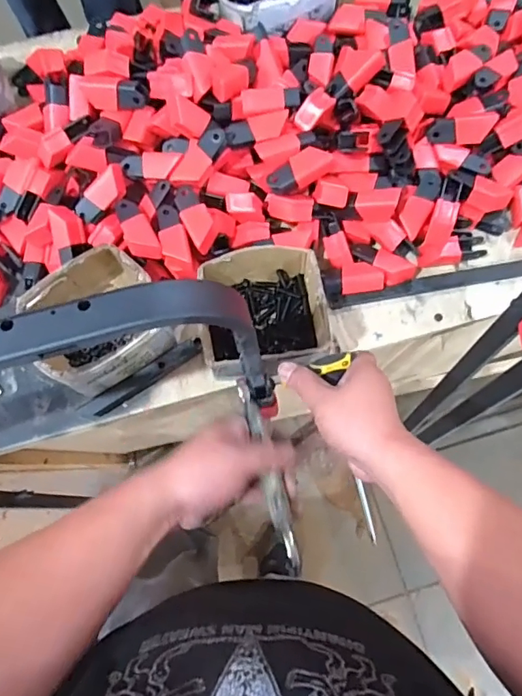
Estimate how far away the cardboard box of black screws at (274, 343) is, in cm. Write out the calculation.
Opposite edges: (201, 336), (329, 309)
Actual span ~ 16.3 cm
Span in the image = sqrt((329 - 201)**2 + (336 - 309)**2) = 131 px
Focal length ~ 490 px
Distance from the camera = focal length * actual span / span in the image = 490 * 16.3 / 131 = 61.0 cm
